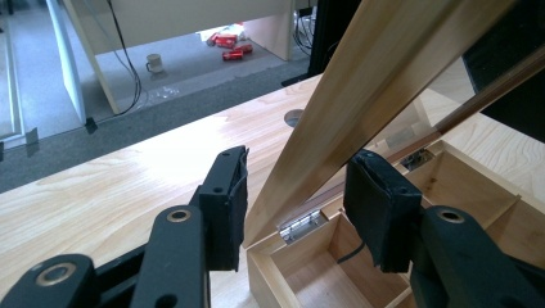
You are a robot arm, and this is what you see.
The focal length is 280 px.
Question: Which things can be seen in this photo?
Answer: A hinged box with its lid raised, a tabletop, black gripper fingers, some red cans on the floor, a mug and a few cables.

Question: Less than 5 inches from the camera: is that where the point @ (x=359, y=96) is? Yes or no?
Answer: Yes.

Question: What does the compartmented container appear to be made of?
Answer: Light-coloured wood

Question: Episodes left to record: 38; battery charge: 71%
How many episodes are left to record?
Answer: There are 38 episodes left to record.

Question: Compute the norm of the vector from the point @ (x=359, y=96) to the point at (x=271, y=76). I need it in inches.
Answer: Looks like 72.8 inches.

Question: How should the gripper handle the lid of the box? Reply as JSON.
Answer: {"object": "box lid", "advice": "Hold it by its free edge and swing it slowly about its hinges, keeping the fingers from being pinched."}

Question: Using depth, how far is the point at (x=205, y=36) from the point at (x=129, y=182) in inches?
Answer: About 86.8 inches apart.

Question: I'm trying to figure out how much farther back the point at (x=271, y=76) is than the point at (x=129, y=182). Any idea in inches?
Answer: It's 59.2 inches deeper.

